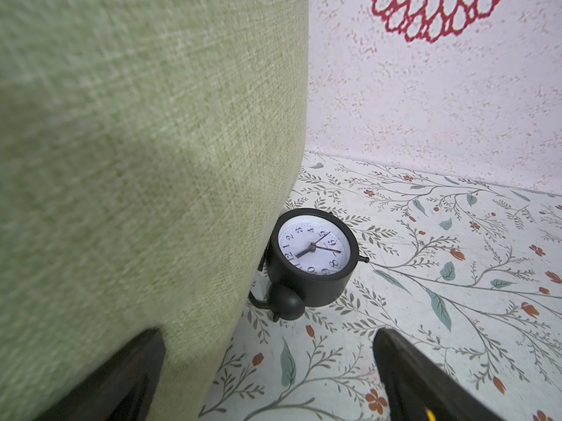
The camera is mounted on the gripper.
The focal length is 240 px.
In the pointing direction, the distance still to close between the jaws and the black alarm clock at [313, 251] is 12.4 cm.
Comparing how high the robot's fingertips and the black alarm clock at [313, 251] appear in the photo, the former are lower.
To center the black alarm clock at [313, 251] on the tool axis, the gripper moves 3.8 cm right and 5.0 cm down.
